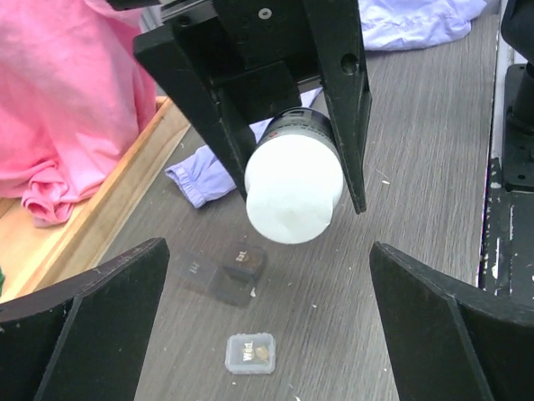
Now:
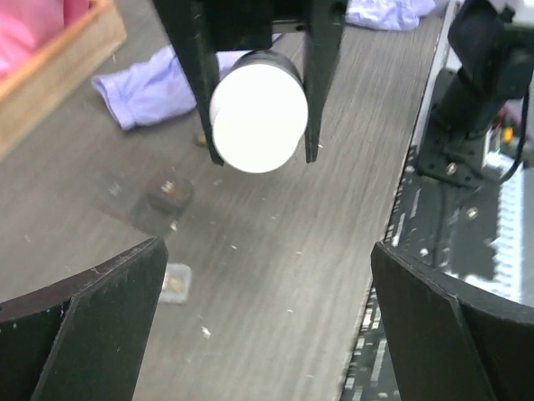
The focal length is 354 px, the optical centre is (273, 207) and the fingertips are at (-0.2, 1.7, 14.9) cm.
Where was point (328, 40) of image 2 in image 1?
[345, 91]
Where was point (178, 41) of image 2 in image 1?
[205, 130]
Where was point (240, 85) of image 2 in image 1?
[268, 157]
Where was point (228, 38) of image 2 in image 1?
[257, 110]
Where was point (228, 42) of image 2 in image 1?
[258, 114]
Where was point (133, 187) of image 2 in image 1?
[211, 263]
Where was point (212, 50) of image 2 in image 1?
[243, 126]
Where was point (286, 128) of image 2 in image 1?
[320, 189]
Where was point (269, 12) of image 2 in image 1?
[288, 77]
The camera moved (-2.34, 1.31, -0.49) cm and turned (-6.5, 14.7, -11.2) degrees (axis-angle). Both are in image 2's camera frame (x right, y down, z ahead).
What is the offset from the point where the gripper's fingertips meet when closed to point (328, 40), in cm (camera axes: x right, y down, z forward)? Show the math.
In image 1: (345, 91)
Lens distortion: small
Without the rotation = (345, 91) rotated by (6.5, -14.7, 11.2) degrees = (280, 56)
Shift in x = 280 - 328 = -48 px
Pixels from centre = 280 - 273 = 7 px
Depth = (focal length * move right - pixels from centre * move ahead) / shift = (354 * (-2.34) - 7 * (-0.49)) / (-48) = (-828.36 - (-3.43)) / (-48) = -824.93 / (-48) = 17.2 cm
Right of the camera = (x - centre x) * depth / focal length = (328 - 273) * 17.2 / 354 = 2.7 cm
Down from the camera = (y - centre y) * depth / focal length = (40 - 207) * 17.2 / 354 = -8.1 cm
From the fingertips = (right, down, depth) - fingertips = (2.7, -8.1, 17.2) - (-0.2, 1.7, 14.9) = (2.9, -9.8, 2.3) cm
Between the fingers? no
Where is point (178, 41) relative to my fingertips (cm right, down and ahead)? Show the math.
In image 1: (205, 130)
Lens distortion: small
Without the rotation = (205, 130) rotated by (6.5, -14.7, 11.2) degrees = (123, 55)
Shift in x = 123 - 178 = -55 px
Pixels from centre = 123 - 273 = -150 px
Depth = (focal length * move right - pixels from centre * move ahead) / shift = (354 * (-2.34) - (-150) * (-0.49)) / (-55) = (-828.36 - 73.5) / (-55) = -901.86 / (-55) = 16.4 cm
Right of the camera = (x - centre x) * depth / focal length = (178 - 273) * 16.4 / 354 = -4.4 cm
Down from the camera = (y - centre y) * depth / focal length = (41 - 207) * 16.4 / 354 = -7.7 cm
From the fingertips = (right, down, depth) - fingertips = (-4.4, -7.7, 16.4) - (-0.2, 1.7, 14.9) = (-4.2, -9.4, 1.5) cm
Between the fingers? no
